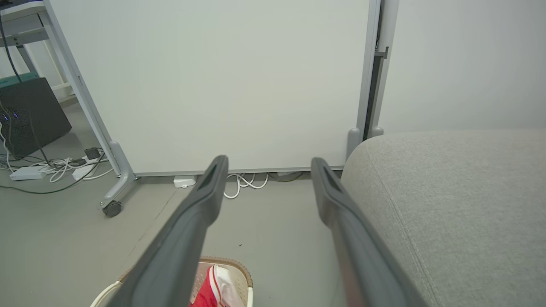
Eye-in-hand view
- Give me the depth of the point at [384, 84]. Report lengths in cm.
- Somewhere near 64.0 cm.
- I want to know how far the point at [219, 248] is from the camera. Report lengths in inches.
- Depth: 24.8 in.
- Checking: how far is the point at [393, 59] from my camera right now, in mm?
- The point at [393, 59] sits about 601 mm away.
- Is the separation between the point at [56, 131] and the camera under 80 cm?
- No.
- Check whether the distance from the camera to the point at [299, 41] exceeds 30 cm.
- Yes.
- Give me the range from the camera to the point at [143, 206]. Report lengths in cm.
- The point at [143, 206] sits about 81.6 cm away.
